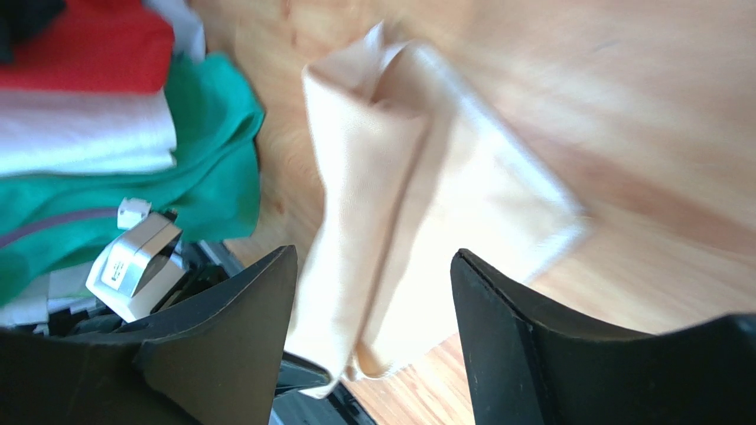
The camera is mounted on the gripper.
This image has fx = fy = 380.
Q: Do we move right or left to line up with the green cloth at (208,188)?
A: Left.
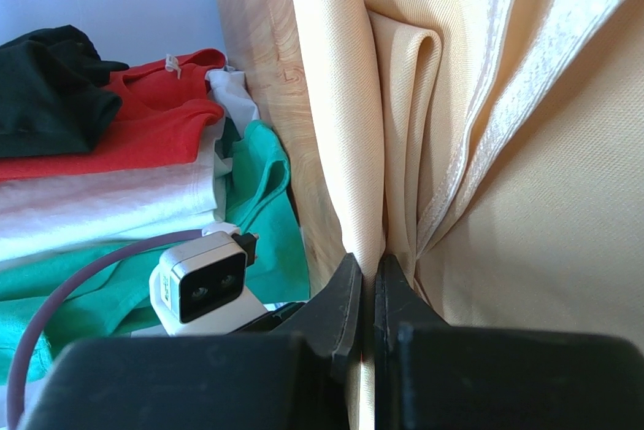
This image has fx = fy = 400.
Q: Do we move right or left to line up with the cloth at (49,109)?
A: Left.
